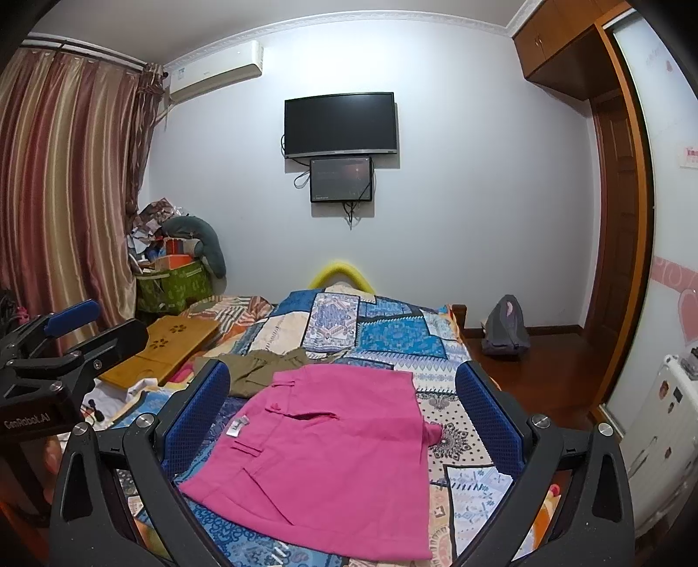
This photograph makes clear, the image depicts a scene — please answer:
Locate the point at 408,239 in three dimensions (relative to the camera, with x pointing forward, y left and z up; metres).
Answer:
(1.739, -0.450, 0.332)

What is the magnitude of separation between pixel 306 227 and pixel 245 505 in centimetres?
172.3

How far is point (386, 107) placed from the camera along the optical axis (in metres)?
1.43

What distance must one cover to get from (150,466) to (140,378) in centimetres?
87.0

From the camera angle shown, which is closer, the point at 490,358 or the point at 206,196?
the point at 490,358

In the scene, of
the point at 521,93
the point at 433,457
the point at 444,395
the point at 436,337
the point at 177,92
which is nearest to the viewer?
the point at 433,457

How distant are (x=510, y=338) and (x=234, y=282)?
6.601 feet

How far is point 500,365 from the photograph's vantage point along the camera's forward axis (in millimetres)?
1494

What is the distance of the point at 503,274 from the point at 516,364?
651mm

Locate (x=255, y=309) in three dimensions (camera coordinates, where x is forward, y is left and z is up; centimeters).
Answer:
(128.7, 41.9, -9.8)

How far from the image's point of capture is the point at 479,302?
179.5 cm

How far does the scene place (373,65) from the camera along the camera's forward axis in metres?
1.39

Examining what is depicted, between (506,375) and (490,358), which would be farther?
(490,358)

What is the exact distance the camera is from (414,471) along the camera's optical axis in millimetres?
321

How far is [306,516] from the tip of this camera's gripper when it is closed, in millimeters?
244

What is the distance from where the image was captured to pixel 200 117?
5.409 feet

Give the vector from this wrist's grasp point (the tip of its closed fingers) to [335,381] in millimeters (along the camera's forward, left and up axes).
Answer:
(425, 13, -160)

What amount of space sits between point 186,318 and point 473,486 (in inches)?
47.74

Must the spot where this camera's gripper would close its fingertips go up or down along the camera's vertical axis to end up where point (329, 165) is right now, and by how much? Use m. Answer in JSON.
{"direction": "up", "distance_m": 0.822}

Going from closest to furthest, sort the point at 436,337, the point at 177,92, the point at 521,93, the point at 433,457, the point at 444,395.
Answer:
the point at 433,457 < the point at 444,395 < the point at 436,337 < the point at 521,93 < the point at 177,92

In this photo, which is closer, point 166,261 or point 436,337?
point 436,337

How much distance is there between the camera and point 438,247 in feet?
5.66

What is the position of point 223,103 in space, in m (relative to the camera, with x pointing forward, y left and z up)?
(1.598, 0.921, 1.464)

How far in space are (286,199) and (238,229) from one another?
43.5 cm

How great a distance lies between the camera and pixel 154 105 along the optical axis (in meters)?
1.54

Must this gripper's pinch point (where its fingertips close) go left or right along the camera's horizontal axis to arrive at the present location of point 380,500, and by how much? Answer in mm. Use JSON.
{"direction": "right", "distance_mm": 50}

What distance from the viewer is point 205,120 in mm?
1655
